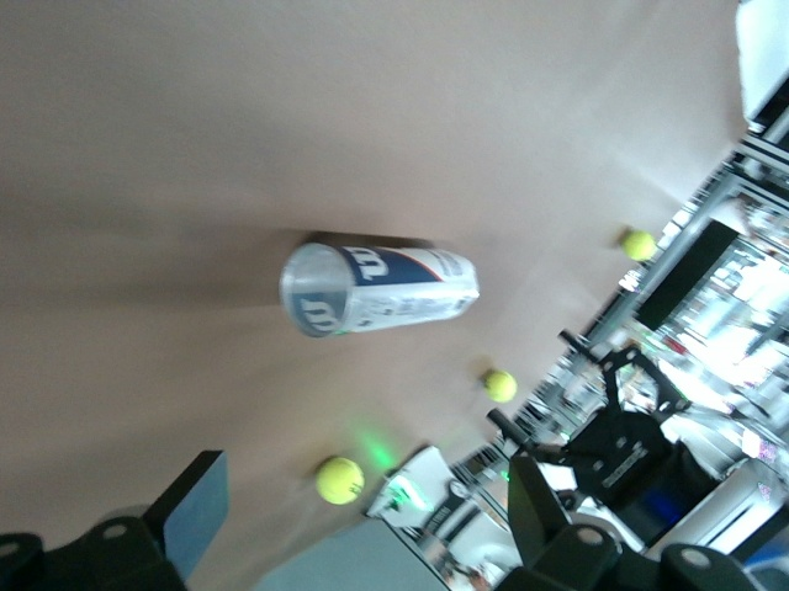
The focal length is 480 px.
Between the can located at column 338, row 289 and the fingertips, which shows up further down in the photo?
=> The fingertips
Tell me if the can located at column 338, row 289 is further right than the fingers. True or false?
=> False
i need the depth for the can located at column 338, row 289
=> 0.355 m
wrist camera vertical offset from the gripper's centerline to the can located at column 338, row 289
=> Up 0.053 m
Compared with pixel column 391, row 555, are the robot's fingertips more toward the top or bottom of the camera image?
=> Top
